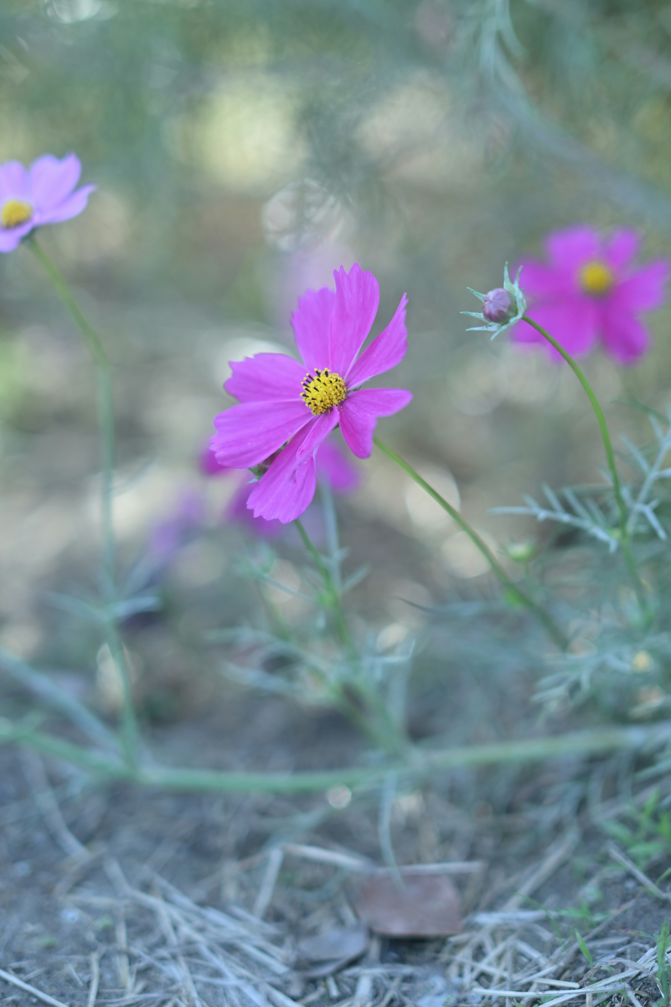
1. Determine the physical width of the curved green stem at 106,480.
The curved green stem at 106,480 has a width of 0.3 centimetres.
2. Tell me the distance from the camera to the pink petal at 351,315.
The pink petal at 351,315 is at a depth of 28.4 centimetres.
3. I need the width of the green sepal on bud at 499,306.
In reality, the green sepal on bud at 499,306 is 2.0 centimetres wide.
